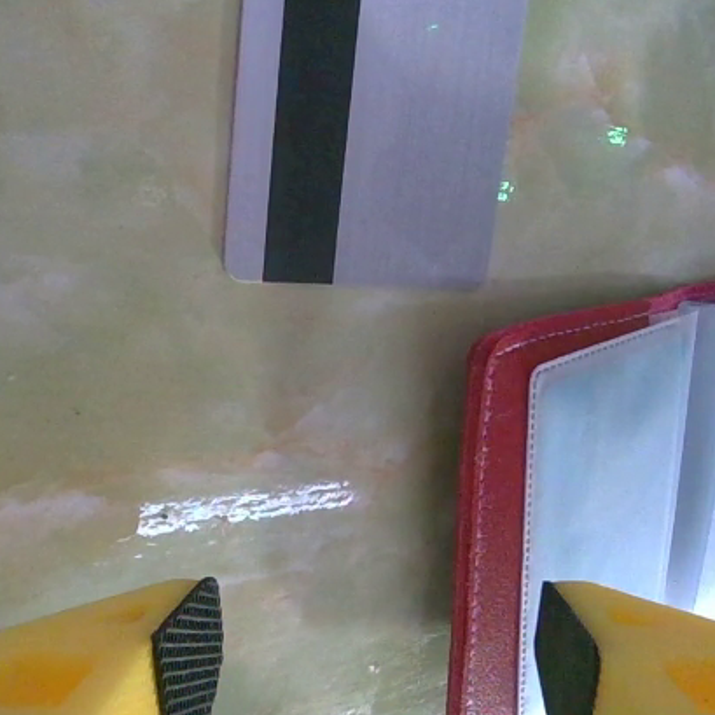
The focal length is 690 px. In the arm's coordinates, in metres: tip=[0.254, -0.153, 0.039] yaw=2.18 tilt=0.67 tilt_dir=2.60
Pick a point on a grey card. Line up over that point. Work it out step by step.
Grey card: pixel (378, 104)
Spot straight below the gripper: (278, 492)
Gap right in the image ~ 0.019 m
Gap up in the image ~ 0.064 m
Image right, in the arm's axes = (cos(yaw), sin(yaw)) = (cos(2.18), sin(2.18)) = (-0.572, 0.820)
Image up, in the arm's axes = (-sin(yaw), cos(yaw)) = (-0.820, -0.572)
Move = gap right * image right + gap up * image up = 0.019 * (-0.572, 0.820) + 0.064 * (-0.820, -0.572) = (-0.063, -0.021) m
Goal = tip + move = (0.254, -0.153) + (-0.063, -0.021) = (0.191, -0.174) m
Length of the move = sqrt((-0.063)**2 + (-0.021)**2) = 0.066 m
Lined up before the move (within 0.02 m)? 0.066 >= 0.02, so no
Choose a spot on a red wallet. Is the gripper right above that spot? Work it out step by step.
Red wallet: pixel (666, 481)
Spot straight below the gripper: (278, 492)
Gap right in the image ~ 0.097 m
Gap up in the image ~ -0.019 m
Image right, in the arm's axes = (cos(yaw), sin(yaw)) = (cos(2.18), sin(2.18)) = (-0.572, 0.820)
Image up, in the arm's axes = (-sin(yaw), cos(yaw)) = (-0.820, -0.572)
Move = gap right * image right + gap up * image up = 0.097 * (-0.572, 0.820) + (-0.019) * (-0.820, -0.572) = (-0.040, 0.090) m
Goal = tip + move = (0.254, -0.153) + (-0.040, 0.090) = (0.214, -0.063) m
Length of the move = sqrt((-0.040)**2 + 0.090**2) = 0.098 m
Lined up (within 0.02 m)? 0.098 >= 0.02, so no
